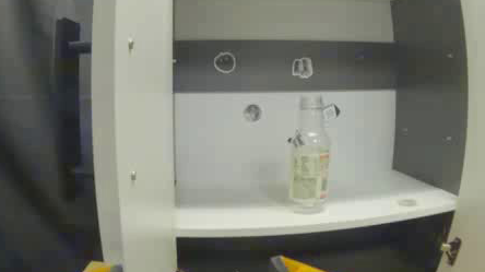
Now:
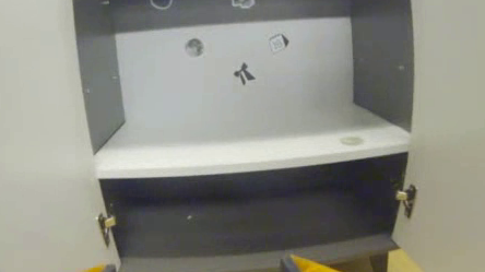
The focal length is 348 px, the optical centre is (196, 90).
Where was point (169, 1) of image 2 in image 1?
[232, 65]
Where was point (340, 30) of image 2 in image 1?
[386, 102]
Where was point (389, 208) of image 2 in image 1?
[432, 260]
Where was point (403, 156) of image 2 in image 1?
[450, 214]
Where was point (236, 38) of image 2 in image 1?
[292, 106]
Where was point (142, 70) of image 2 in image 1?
[199, 132]
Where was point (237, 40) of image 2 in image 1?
[293, 108]
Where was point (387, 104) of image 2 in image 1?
[430, 170]
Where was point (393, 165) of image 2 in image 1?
[437, 224]
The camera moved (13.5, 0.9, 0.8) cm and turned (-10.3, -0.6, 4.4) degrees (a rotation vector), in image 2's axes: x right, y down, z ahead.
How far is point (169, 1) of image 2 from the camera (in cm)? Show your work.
In image 1: (232, 65)
Lens distortion: too large to triangulate
Estimated depth ≈ 71.5 cm
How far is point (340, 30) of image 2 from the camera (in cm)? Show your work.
In image 1: (386, 102)
Lens distortion: too large to triangulate
Estimated depth ≈ 72.0 cm
